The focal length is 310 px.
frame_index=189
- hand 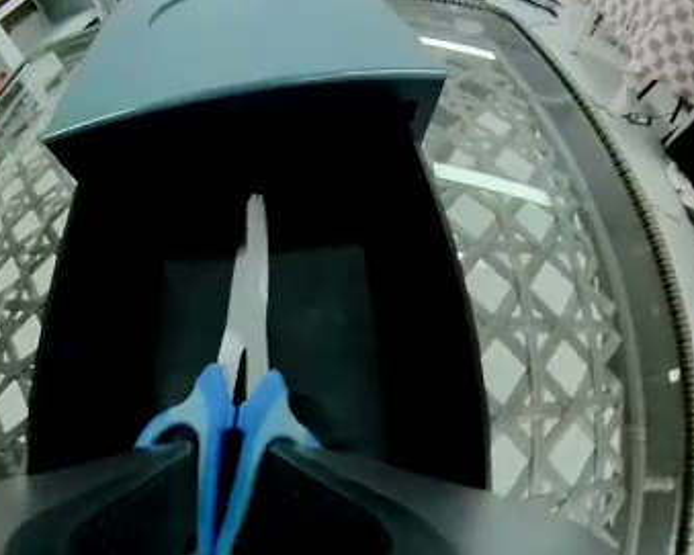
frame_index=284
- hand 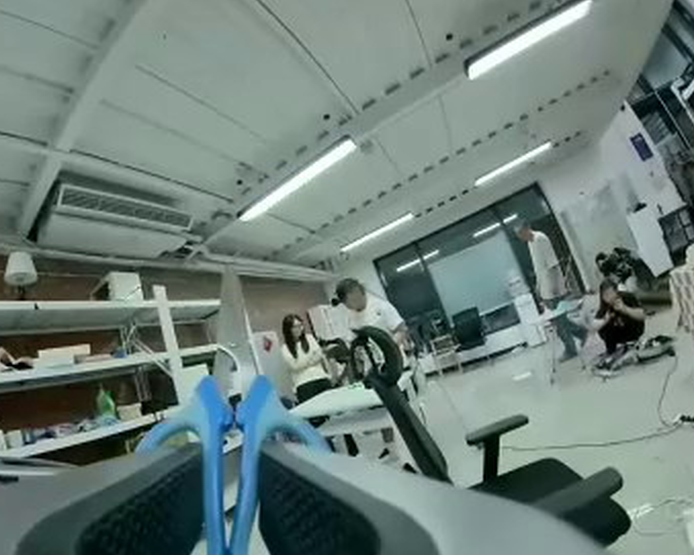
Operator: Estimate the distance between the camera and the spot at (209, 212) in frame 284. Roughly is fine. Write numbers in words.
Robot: one hundred twenty-two inches
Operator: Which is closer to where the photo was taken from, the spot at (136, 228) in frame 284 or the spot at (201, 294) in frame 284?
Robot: the spot at (136, 228) in frame 284
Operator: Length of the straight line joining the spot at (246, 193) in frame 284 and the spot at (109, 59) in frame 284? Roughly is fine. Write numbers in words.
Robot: eighty-one inches
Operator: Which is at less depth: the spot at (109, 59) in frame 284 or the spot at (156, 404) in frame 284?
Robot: the spot at (109, 59) in frame 284
